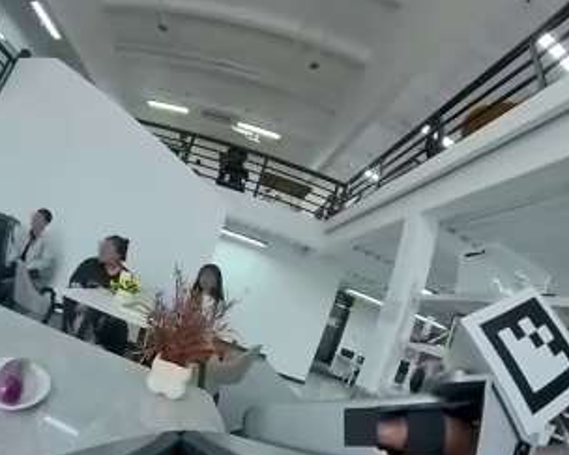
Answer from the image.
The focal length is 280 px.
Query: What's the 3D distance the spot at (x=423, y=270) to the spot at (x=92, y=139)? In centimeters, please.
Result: About 394.4 centimeters.
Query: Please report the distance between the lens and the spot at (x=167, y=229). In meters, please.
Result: About 3.093 meters.
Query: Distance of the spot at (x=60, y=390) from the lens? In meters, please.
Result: About 0.324 meters.
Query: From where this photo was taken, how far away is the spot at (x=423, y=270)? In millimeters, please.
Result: About 2842 millimeters.
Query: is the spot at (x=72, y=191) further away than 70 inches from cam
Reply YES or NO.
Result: YES.
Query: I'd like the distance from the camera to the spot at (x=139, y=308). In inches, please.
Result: About 57.4 inches.
